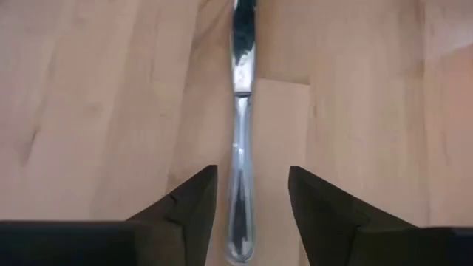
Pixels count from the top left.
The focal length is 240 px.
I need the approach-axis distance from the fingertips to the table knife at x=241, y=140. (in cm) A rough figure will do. That'd be 6 centimeters.
